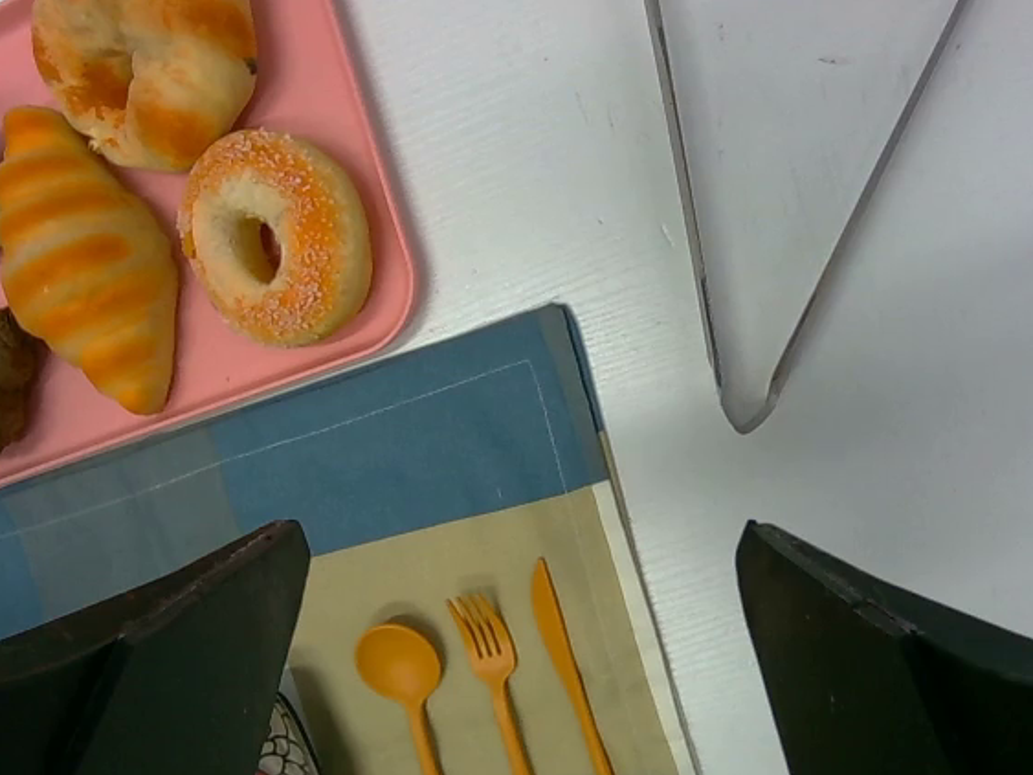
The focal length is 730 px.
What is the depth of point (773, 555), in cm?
12.6
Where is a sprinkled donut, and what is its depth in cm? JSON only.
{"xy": [259, 180], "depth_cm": 30.3}
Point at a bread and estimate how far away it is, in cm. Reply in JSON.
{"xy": [149, 76], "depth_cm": 30.2}
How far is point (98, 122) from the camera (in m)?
0.329
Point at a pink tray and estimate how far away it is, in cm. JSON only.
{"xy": [309, 98], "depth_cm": 32.9}
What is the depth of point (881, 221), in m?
0.286
